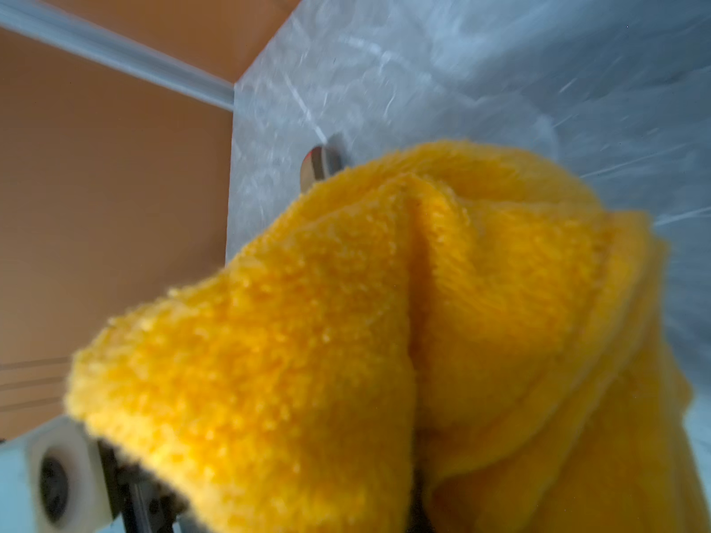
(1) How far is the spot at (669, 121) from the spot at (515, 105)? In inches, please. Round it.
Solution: 4
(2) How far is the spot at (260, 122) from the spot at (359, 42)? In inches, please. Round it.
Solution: 13
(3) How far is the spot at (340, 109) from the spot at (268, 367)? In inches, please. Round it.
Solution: 17
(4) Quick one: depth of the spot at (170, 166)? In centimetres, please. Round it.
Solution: 74
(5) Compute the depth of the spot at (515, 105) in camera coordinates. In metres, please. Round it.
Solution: 0.23
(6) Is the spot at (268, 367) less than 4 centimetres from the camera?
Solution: no
